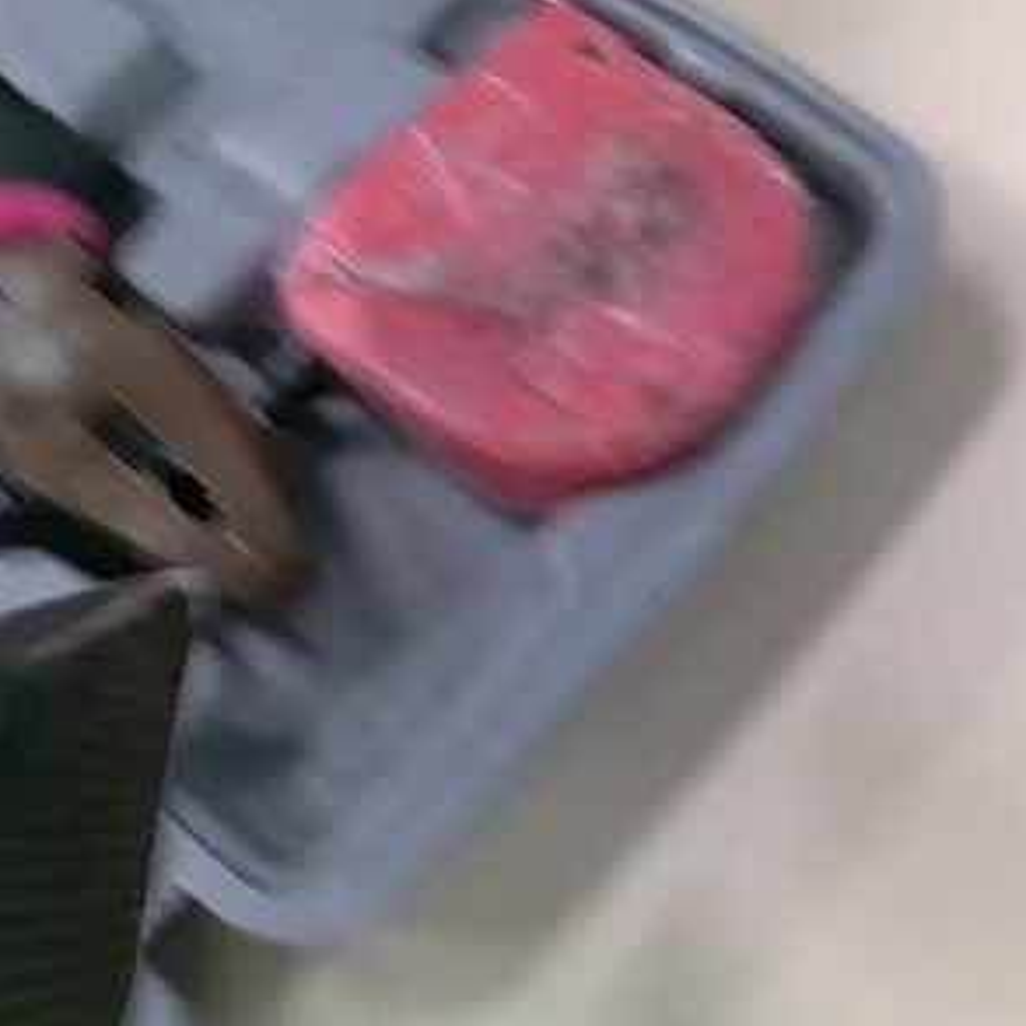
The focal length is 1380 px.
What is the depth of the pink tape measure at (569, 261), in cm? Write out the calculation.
True span ≈ 5.7 cm
Edges: (412, 438), (710, 103)
Span in the image = √((710 - 412)² + (438 - 103)²) = 448 px
Depth = focal length · true span / span in the image = 1380 · 5.7 / 448 = 17.6 cm
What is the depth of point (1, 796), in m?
0.067
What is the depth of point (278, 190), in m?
0.185
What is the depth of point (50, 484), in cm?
16.5
